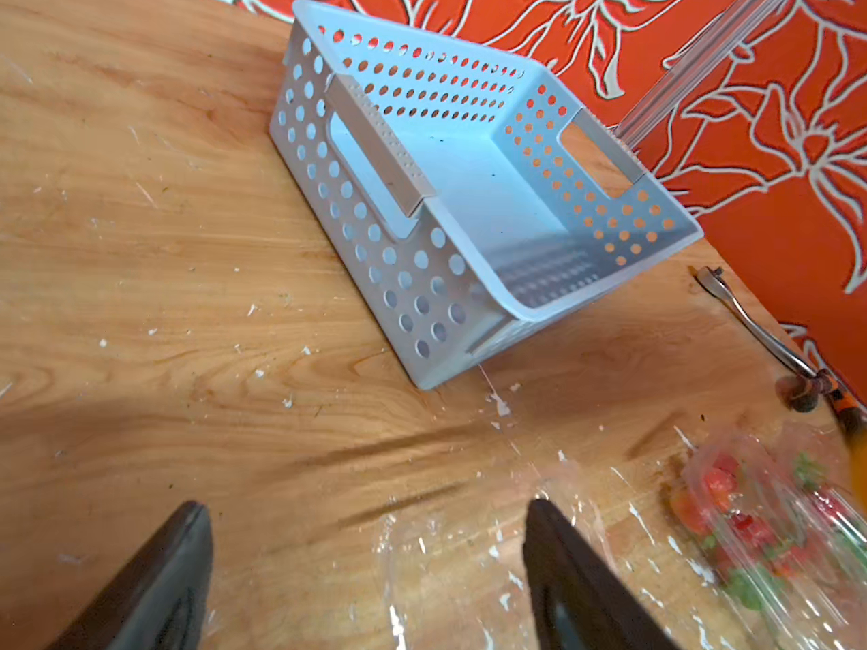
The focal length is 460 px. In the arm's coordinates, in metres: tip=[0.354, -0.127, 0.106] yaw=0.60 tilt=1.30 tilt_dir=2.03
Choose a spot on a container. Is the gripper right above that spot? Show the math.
Container: at (407, 95)
Where the gripper would land: (245, 613)
Gap right in the picture: about 0.054 m
Gap up in the picture: about 0.308 m
Picture right, in the arm's axes = (cos(yaw), sin(yaw)) = (cos(0.60), sin(0.60)) = (0.825, 0.565)
Picture up, in the arm's axes = (-sin(yaw), cos(yaw)) = (-0.565, 0.825)
Move = gap right * picture right + gap up * picture up = 0.054 * (0.825, 0.565) + 0.308 * (-0.565, 0.825) = (-0.129, 0.285) m
New position = tip + move = (0.354, -0.127) + (-0.129, 0.285) = (0.225, 0.158) m
Length of the move = sqrt((-0.129)^2 + 0.285^2) = 0.313 m
Lined up (within 0.02 m)? 0.313 >= 0.02, so no
